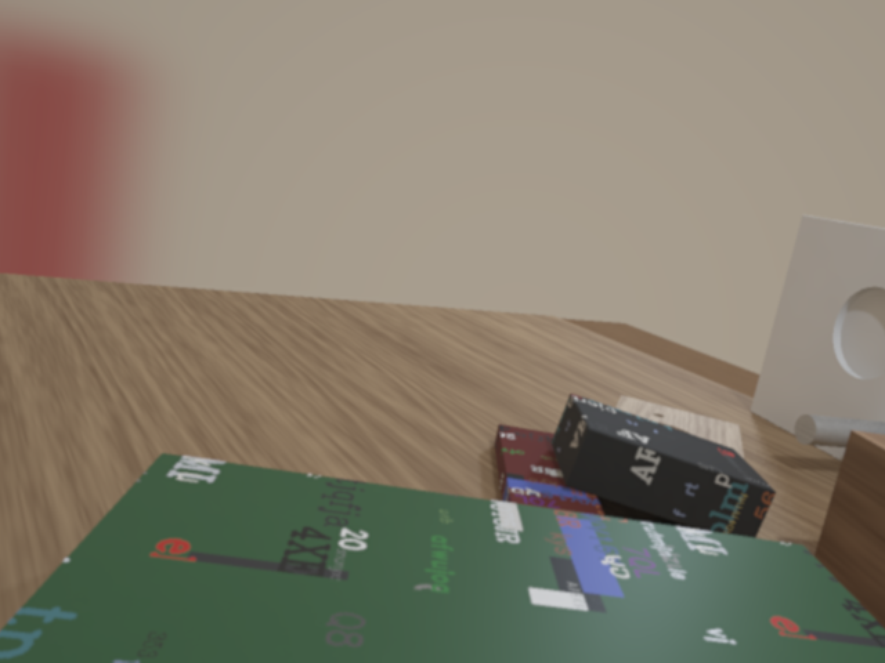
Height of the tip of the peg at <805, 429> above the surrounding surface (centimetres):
5.1 centimeters
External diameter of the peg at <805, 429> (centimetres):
1.5 centimeters
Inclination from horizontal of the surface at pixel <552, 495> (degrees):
0°
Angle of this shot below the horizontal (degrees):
12°
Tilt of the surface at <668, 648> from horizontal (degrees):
0°
